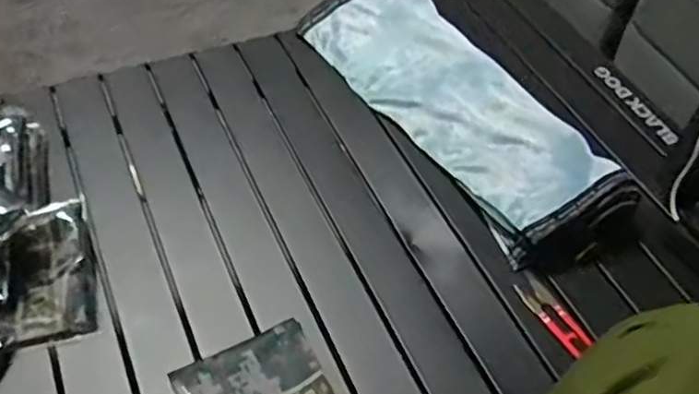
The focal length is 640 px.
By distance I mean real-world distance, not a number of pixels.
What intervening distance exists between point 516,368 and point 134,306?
0.369 metres

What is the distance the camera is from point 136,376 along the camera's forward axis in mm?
569

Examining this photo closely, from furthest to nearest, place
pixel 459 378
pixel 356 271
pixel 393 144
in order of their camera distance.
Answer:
pixel 393 144 > pixel 356 271 > pixel 459 378

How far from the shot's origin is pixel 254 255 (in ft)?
2.149

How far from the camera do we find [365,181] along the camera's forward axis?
732 millimetres

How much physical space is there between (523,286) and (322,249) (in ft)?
0.681

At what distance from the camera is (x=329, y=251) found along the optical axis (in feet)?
2.178

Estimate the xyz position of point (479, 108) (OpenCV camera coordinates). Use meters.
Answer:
(0.154, -0.104, 0.760)

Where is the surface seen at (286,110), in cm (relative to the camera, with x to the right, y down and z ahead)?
(-7.8, -10.6, 78.9)

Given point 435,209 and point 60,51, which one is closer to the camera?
point 435,209

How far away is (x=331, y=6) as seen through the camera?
878mm

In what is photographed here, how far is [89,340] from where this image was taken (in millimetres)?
582

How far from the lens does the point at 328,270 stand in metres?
0.649

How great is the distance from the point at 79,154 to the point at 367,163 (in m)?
0.327

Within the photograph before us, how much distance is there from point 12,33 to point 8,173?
3.583 feet

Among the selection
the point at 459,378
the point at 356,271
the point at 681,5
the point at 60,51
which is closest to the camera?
the point at 459,378

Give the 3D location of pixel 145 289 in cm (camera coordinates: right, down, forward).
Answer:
(-20.0, 9.0, 62.4)

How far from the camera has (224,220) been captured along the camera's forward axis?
0.676m

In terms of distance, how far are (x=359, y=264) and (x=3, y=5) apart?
4.489 feet

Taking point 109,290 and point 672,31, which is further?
point 672,31

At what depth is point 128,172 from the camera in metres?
0.715

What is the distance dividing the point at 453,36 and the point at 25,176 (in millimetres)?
534

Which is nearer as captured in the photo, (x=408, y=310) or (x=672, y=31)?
(x=408, y=310)
